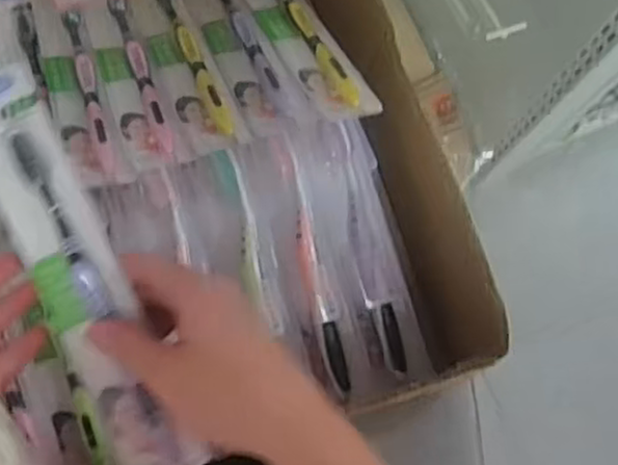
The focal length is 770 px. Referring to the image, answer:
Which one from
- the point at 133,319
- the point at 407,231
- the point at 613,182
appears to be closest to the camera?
the point at 133,319

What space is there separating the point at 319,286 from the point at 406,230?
0.277ft

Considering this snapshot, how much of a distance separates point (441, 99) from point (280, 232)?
572 millimetres

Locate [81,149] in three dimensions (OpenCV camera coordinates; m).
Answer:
(-0.143, -0.052, 0.468)

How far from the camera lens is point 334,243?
533 mm

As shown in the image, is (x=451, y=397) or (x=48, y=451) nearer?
(x=48, y=451)

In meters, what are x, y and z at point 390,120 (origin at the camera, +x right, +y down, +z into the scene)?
(0.057, -0.080, 0.544)

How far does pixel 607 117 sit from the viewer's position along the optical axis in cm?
108.8

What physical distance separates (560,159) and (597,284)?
19.8cm

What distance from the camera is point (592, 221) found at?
1.187m

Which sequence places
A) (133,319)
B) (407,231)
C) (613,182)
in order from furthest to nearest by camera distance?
(613,182)
(407,231)
(133,319)

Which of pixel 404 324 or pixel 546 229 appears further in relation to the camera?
pixel 546 229

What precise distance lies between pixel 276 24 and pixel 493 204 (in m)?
0.770

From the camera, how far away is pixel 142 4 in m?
0.564

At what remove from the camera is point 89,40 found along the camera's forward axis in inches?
21.50

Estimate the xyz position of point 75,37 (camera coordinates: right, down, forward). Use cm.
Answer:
(-17.3, -14.4, 54.6)

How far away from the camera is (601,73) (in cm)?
83.8

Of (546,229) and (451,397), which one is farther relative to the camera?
(546,229)

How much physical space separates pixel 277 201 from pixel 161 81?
0.117 meters

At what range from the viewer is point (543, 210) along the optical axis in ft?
3.935

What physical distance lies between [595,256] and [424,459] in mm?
723

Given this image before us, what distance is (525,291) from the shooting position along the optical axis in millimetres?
1211

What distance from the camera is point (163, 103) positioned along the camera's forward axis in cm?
49.2
